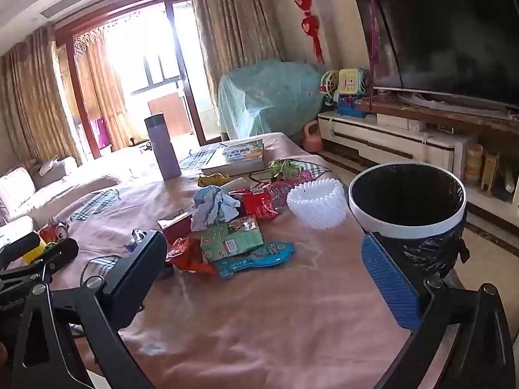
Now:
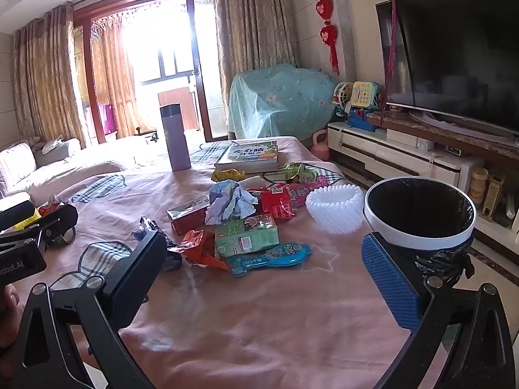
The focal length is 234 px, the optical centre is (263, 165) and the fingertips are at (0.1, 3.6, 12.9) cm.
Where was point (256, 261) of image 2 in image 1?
[241, 262]
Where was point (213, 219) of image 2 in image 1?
[198, 225]
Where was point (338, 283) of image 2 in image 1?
[323, 279]
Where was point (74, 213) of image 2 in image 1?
[74, 244]
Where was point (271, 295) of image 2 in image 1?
[256, 295]
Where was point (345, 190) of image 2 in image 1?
[325, 185]
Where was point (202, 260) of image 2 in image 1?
[188, 267]
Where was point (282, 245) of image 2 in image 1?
[266, 245]
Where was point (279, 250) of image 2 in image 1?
[263, 250]
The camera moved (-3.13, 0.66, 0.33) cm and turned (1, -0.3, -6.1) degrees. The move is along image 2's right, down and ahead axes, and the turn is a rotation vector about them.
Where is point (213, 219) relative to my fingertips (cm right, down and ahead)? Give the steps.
Match in image 1: (198, 225)
Lens distortion: too large to triangulate
Depth by eye ≈ 31.5 cm
Right of the camera ≈ -7.0 cm
Down from the camera ≈ 7.6 cm
Offset = (right, down, depth) − fingertips = (-7.0, 7.6, 31.5) − (0.1, 3.6, 12.9) = (-7.1, 4.0, 18.6) cm
Between the fingers? no
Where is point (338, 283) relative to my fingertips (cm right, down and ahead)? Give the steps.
Match in image 1: (323, 279)
Lens distortion: too large to triangulate
Depth by eye ≈ 23.2 cm
Right of the camera ≈ 8.7 cm
Down from the camera ≈ 13.5 cm
Offset = (right, down, depth) − fingertips = (8.7, 13.5, 23.2) − (0.1, 3.6, 12.9) = (8.6, 9.9, 10.3) cm
Between the fingers? no
